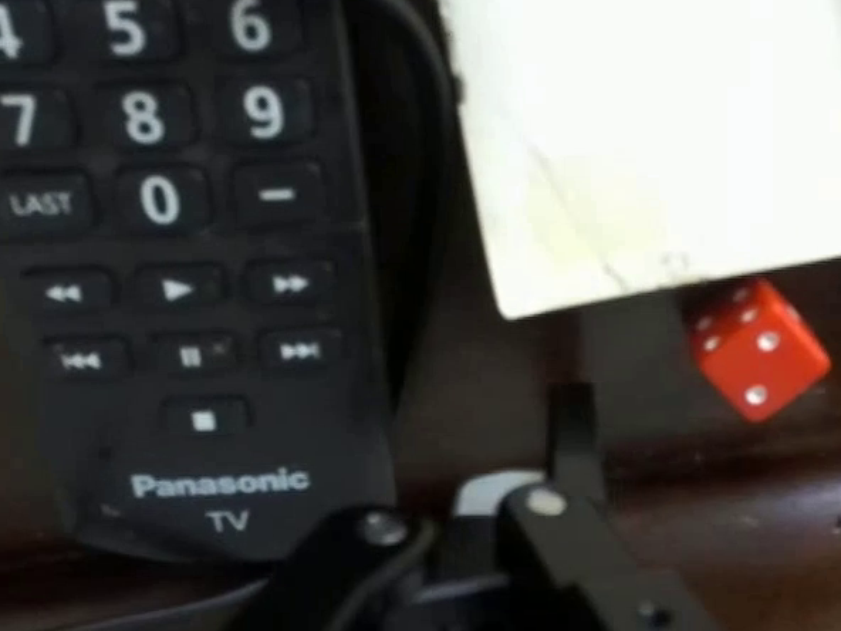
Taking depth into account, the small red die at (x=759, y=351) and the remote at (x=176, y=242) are 9 cm apart.
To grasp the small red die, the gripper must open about 2 cm.
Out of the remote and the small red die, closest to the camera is the remote.
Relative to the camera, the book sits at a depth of 15 cm.
